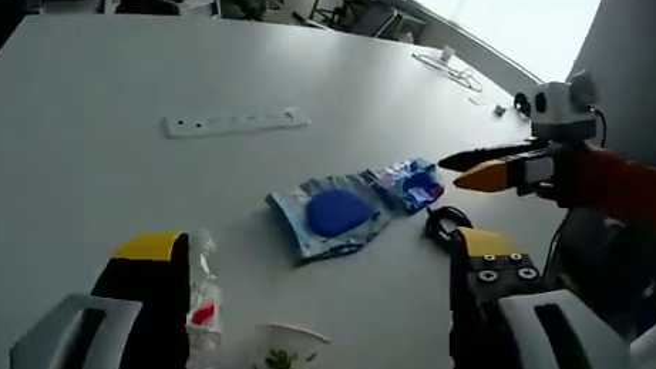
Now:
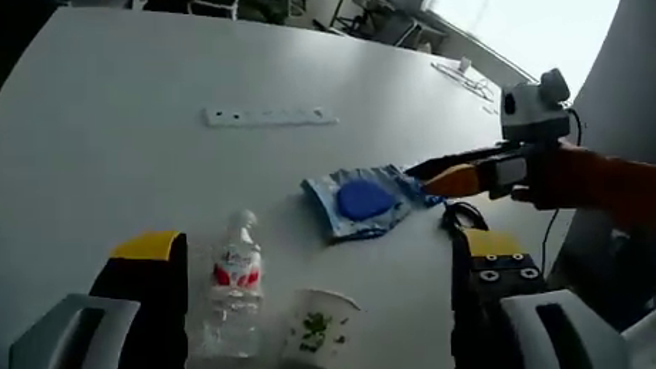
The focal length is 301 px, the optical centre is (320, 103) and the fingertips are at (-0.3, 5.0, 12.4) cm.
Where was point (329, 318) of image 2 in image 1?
[293, 355]
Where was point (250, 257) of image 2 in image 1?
[205, 288]
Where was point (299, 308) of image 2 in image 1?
[261, 344]
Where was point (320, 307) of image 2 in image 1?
[284, 343]
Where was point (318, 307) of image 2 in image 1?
[281, 343]
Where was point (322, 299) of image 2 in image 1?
[285, 335]
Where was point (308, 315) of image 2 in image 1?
[270, 353]
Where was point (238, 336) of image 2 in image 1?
out of view
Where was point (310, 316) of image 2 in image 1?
[273, 354]
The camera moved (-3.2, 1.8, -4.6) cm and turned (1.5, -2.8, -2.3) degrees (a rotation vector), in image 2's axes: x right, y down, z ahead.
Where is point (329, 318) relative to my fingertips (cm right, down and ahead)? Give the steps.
In image 1: (293, 355)
Lens distortion: too large to triangulate
Depth ≈ 23.5 cm
Right of the camera ≈ 0.9 cm
Down from the camera ≈ 20.6 cm
Offset = (right, down, depth) − fingertips = (0.9, 20.6, 23.5) − (-0.3, 5.0, 12.4) = (1.2, 15.6, 11.1) cm
Between the fingers? no
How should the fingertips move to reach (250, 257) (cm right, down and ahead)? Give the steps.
In image 1: (205, 288)
Lens distortion: too large to triangulate
Depth ≈ 27.6 cm
Right of the camera ≈ -7.2 cm
Down from the camera ≈ 15.9 cm
Offset = (right, down, depth) − fingertips = (-7.2, 15.9, 27.6) − (-0.3, 5.0, 12.4) = (-6.9, 10.9, 15.2) cm
Between the fingers? no
